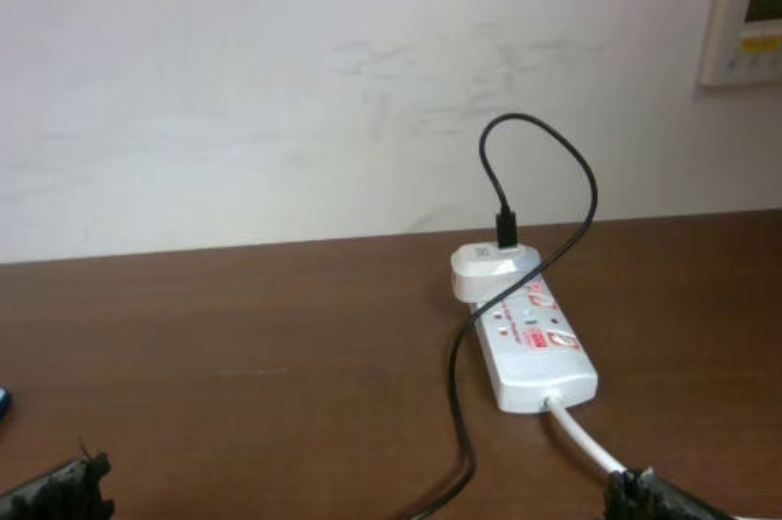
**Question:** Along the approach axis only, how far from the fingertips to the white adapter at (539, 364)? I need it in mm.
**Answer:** Roughly 230 millimetres.

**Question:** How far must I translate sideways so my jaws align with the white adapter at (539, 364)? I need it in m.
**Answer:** 0.116 metres to the right.

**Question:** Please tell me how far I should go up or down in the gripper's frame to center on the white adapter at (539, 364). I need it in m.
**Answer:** 0.116 metres down.

